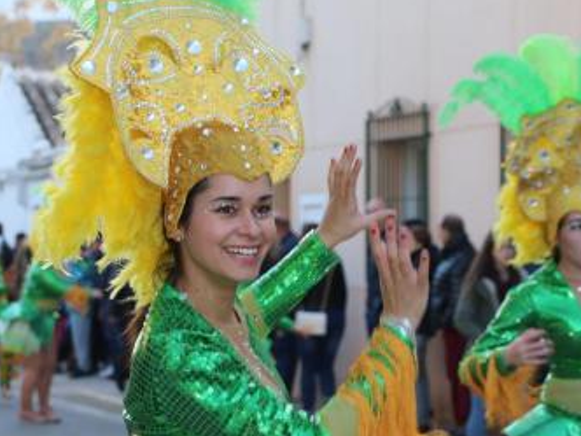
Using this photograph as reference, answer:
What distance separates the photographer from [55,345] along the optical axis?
1503 cm

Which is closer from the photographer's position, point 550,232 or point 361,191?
point 550,232

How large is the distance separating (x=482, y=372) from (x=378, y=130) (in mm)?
9429

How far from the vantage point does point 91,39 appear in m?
3.57

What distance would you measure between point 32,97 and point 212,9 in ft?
98.6

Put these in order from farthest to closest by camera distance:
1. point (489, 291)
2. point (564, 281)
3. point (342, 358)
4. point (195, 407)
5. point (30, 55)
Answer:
point (30, 55), point (342, 358), point (489, 291), point (564, 281), point (195, 407)

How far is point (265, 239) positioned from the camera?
11.6 feet

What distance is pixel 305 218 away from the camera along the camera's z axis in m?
17.0

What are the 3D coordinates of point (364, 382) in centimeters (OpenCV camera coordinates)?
(17, 37, 338)

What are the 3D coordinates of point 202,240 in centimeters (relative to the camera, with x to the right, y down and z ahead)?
(-20, 5, 350)

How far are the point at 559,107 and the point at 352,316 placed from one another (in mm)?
9370

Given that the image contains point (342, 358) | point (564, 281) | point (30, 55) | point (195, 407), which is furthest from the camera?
point (30, 55)

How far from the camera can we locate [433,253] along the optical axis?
1285 cm

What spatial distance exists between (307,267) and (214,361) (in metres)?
0.93

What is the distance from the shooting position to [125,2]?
3.64m

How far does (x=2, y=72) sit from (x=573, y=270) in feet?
96.5

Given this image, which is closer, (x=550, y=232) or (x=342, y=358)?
(x=550, y=232)

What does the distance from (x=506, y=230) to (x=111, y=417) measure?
912 centimetres

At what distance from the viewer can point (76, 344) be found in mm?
18774

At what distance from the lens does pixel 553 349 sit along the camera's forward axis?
607cm

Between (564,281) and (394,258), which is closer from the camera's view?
(394,258)

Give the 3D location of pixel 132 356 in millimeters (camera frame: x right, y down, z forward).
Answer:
(-367, 320, 3507)

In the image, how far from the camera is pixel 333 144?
54.4 ft
